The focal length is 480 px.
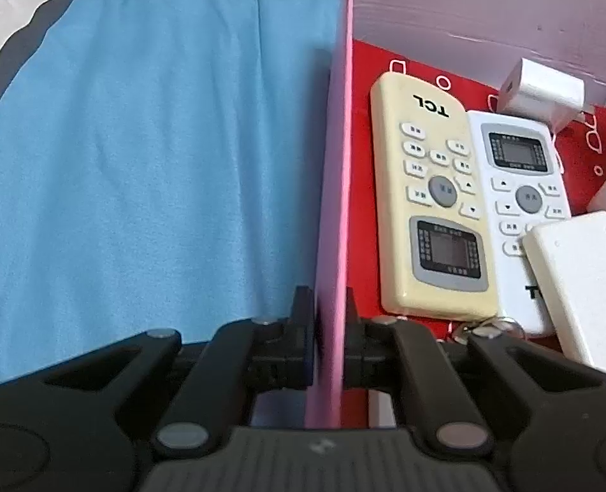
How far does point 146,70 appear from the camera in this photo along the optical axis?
0.282 metres

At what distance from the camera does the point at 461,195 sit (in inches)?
8.48

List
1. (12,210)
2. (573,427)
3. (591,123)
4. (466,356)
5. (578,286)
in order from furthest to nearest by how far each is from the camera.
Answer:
1. (591,123)
2. (12,210)
3. (578,286)
4. (466,356)
5. (573,427)

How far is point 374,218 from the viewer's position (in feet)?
0.697

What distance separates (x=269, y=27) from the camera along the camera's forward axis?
31.0 cm

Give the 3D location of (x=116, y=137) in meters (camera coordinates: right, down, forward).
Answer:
(-0.108, -0.061, 0.255)

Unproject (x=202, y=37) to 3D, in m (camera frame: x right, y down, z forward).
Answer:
(-0.071, -0.143, 0.302)

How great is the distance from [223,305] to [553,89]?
204mm

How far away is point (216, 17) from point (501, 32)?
199mm

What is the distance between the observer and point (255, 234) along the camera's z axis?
237 millimetres

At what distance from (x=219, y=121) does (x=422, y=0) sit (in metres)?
0.137

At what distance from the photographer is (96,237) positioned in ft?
0.743

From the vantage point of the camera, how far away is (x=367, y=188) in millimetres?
219

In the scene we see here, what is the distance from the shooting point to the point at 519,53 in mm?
256

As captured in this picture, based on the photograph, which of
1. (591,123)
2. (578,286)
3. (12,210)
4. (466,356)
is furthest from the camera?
(591,123)

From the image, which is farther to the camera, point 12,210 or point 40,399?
point 12,210

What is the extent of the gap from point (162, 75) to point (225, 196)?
0.336 ft

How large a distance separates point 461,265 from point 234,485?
0.536ft

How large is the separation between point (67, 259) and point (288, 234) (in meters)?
0.113

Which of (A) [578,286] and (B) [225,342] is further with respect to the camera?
(A) [578,286]

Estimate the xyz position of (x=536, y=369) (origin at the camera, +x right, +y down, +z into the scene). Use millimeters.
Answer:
(43, 24, 80)

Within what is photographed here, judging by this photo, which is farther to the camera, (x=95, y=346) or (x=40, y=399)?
(x=95, y=346)

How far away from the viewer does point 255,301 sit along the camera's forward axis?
0.220 meters
